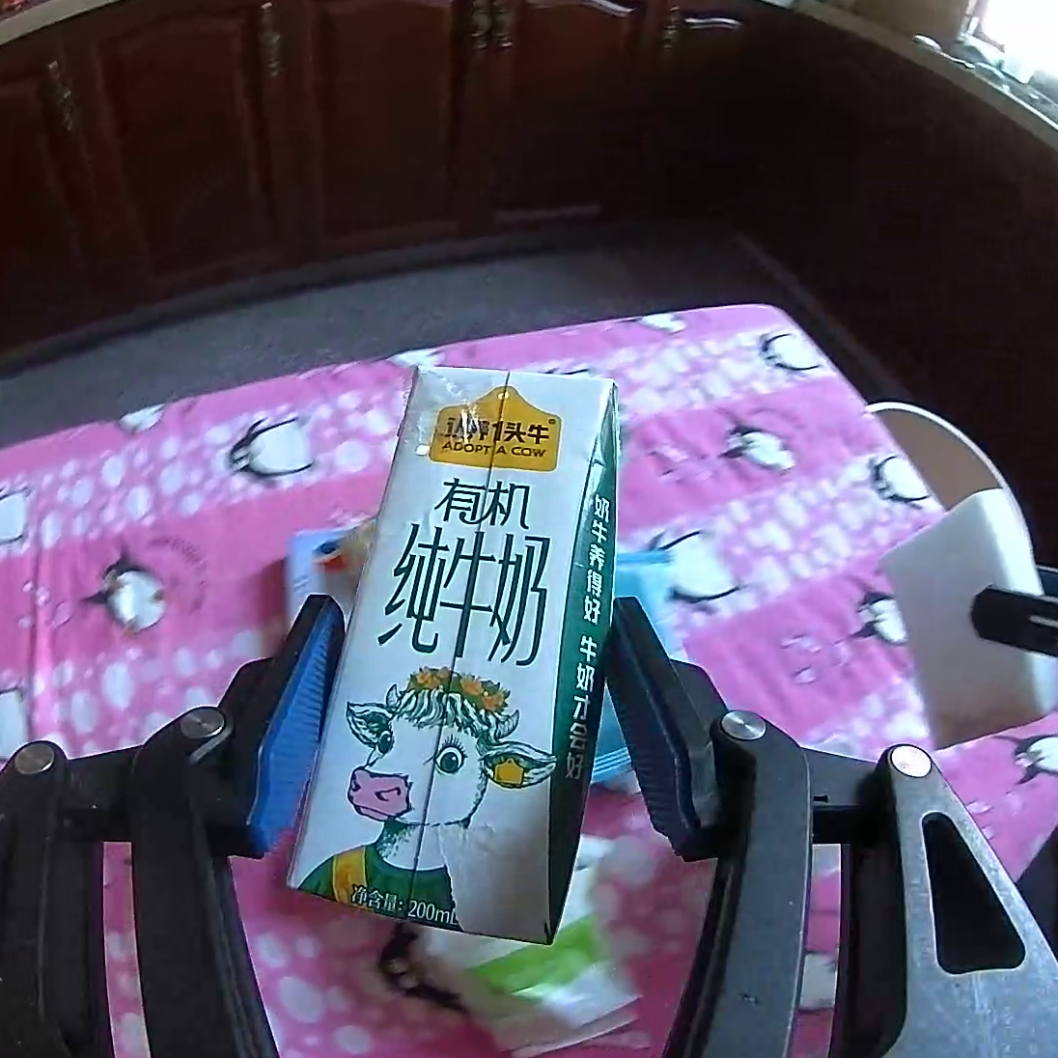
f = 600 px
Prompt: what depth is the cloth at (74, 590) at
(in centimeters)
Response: 26.9

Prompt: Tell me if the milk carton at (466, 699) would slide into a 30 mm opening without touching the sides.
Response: No

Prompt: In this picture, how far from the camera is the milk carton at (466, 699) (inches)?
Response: 3.8

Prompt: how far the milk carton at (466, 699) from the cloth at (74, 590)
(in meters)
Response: 0.278

